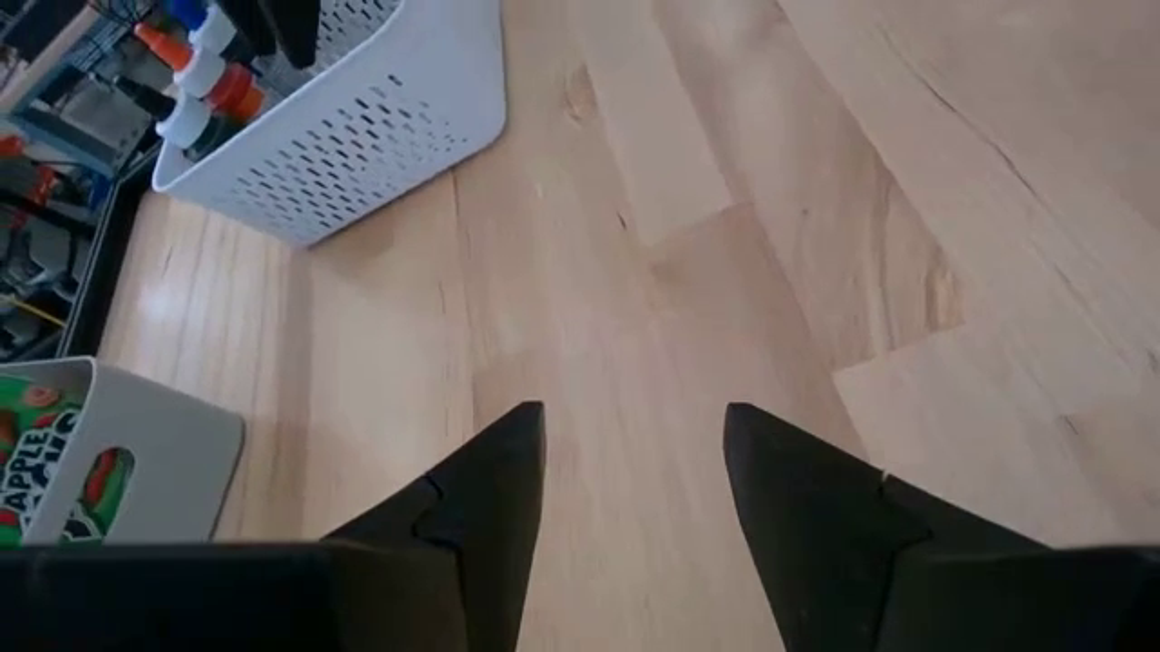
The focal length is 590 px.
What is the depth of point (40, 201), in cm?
259.2
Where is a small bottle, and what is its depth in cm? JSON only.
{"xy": [214, 80], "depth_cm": 33.9}
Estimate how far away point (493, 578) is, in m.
0.072
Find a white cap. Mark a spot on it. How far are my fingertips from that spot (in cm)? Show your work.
Where the fingertips would meet: at (639, 434), depth: about 11.0 cm
White cap: at (183, 127), depth: about 31.6 cm
Forward = object depth - fingertip depth = 31.6 - 11.0 = 20.6 cm
Right of the fingertips: about -22.8 cm
Down from the fingertips: about -13.0 cm
Total distance = sqrt(forward^2 + right^2 + down^2) = sqrt(20.6^2 + (-22.8)^2 + (-13.0)^2) = 33.4 cm
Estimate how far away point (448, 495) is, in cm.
7.0
